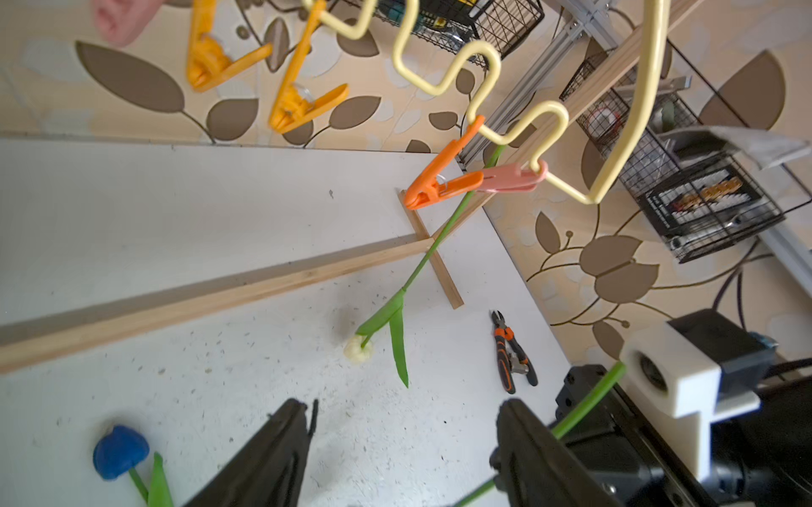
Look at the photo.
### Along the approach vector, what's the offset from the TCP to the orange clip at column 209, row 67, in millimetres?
126 millimetres.

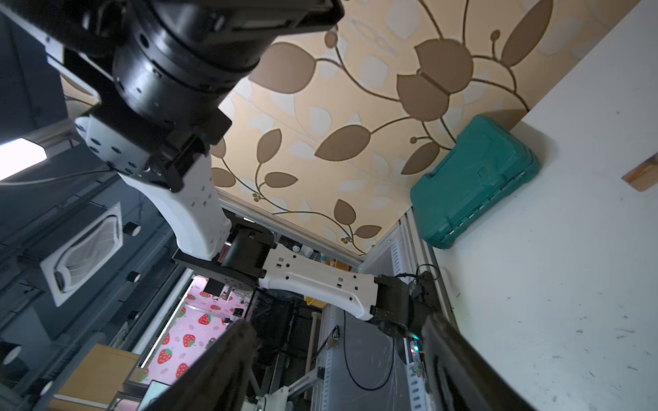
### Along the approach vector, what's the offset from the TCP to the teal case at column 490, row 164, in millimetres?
342 millimetres.

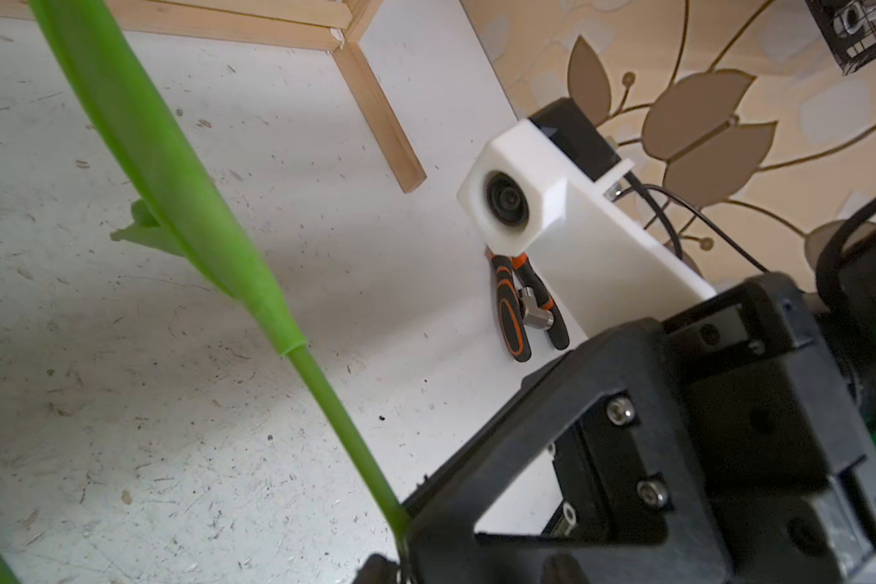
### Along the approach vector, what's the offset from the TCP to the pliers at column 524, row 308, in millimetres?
328 millimetres.

